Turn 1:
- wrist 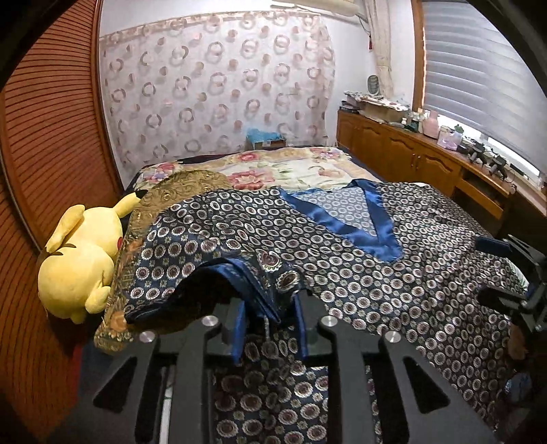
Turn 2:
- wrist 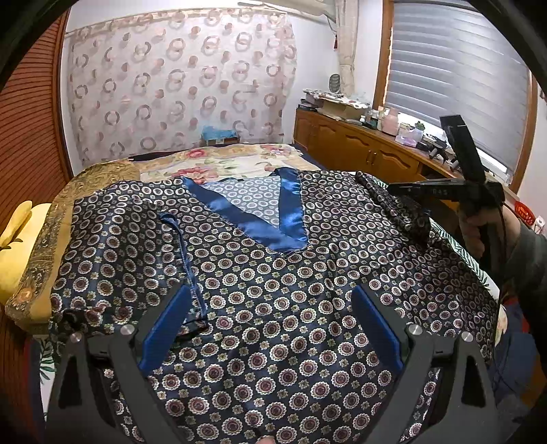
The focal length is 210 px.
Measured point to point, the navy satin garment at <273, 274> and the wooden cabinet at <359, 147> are 1.593 m apart.
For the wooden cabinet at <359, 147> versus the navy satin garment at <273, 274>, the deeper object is the wooden cabinet.
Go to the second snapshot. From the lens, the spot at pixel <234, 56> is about 1.493 m away.
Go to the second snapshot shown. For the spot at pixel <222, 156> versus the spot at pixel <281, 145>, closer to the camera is the spot at pixel <222, 156>.
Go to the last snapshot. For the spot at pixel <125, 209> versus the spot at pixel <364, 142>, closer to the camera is the spot at pixel <125, 209>.
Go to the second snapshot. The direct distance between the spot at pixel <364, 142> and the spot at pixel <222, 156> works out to 1.073 m.
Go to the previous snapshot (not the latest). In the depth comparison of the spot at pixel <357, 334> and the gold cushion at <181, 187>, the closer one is the spot at pixel <357, 334>.
